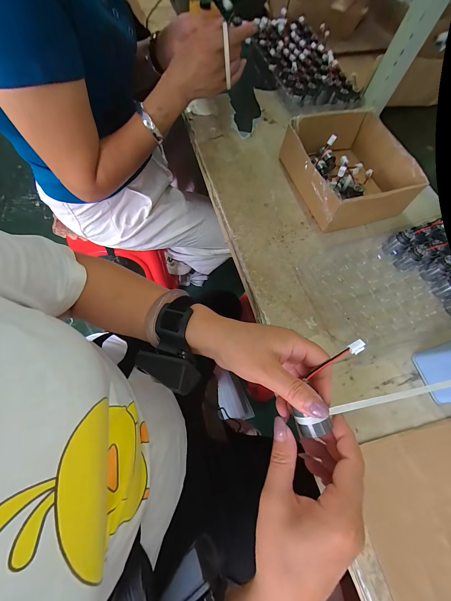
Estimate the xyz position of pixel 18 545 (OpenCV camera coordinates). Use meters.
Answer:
(-0.118, 0.140, 0.141)

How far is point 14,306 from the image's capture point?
0.196 m

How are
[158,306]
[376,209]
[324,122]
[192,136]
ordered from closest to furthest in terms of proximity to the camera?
[158,306] < [376,209] < [324,122] < [192,136]

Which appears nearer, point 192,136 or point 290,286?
point 290,286

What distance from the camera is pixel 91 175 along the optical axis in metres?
0.429

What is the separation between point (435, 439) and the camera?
1.049 ft

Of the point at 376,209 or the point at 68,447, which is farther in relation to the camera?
the point at 376,209

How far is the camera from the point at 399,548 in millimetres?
270

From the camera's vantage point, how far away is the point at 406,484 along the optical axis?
295mm

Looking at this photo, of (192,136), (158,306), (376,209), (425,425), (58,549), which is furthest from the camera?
(192,136)

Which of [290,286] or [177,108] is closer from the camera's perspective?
[290,286]

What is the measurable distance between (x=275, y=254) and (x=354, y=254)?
0.425ft

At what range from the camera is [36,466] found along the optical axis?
0.158 meters

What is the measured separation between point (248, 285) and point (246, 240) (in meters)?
0.082

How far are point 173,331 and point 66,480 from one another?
0.133 m

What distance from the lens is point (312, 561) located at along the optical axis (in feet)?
0.544

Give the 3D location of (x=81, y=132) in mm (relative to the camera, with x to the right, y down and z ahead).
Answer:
(-218, -255, 377)

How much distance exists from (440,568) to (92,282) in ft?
1.604

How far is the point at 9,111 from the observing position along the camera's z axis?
341mm

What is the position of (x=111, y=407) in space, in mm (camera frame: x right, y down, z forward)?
(-114, 108, 250)

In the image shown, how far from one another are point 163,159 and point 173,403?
0.672 meters

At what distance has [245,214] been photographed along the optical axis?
1.475 feet

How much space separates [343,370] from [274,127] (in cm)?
51.9
